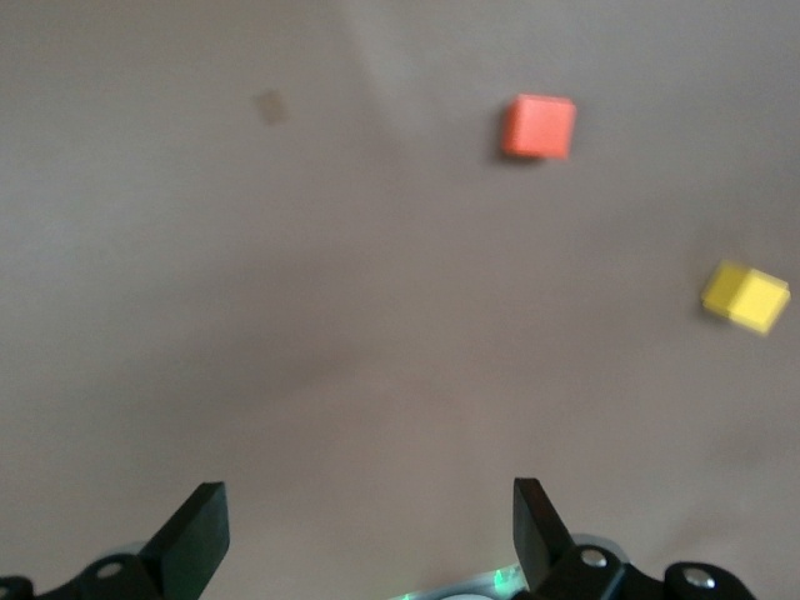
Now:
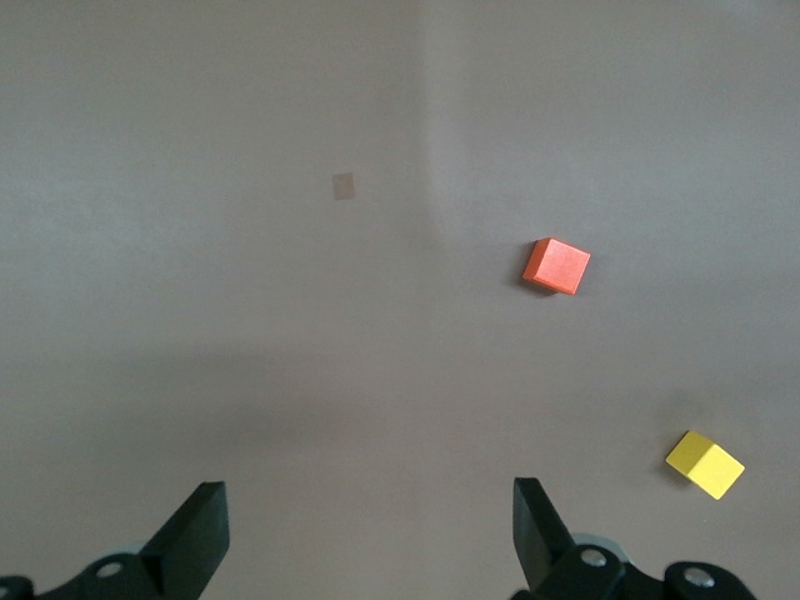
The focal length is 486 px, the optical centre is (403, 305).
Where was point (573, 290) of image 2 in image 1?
[563, 151]
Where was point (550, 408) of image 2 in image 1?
[567, 282]
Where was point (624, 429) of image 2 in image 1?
[651, 281]
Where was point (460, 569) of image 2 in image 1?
[514, 458]
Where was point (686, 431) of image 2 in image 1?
[719, 262]
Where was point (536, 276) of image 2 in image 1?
[516, 147]
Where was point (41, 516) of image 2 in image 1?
[112, 517]
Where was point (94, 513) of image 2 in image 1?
[156, 502]
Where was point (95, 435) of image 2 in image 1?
[125, 437]
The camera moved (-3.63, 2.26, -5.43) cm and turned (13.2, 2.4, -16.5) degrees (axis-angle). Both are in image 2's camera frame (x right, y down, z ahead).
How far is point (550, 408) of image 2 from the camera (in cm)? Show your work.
Same point in image 1: (567, 282)
Lens distortion: small
Corrected for the turn = (567, 282) rotated by (-13.2, -2.4, 16.5) degrees = (532, 439)
Shift in y = 439 - 408 = 31 px
Pixels from centre = 439 - 305 = 134 px
Depth = (focal length * move down - pixels from centre * move ahead) / shift = (486 * 2.26 - 134 * (-5.43)) / 31 = (1098.36 - (-727.62)) / 31 = 1825.98 / 31 = 58.9 cm
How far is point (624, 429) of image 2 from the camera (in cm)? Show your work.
Same point in image 1: (651, 281)
Lens distortion: small
Corrected for the turn = (651, 281) rotated by (-13.2, -2.4, 16.5) degrees = (614, 462)
Shift in y = 462 - 429 = 33 px
Pixels from centre = 462 - 305 = 157 px
Depth = (focal length * move down - pixels from centre * move ahead) / shift = (486 * 2.26 - 157 * (-5.43)) / 33 = (1098.36 - (-852.51)) / 33 = 1950.87 / 33 = 59.1 cm
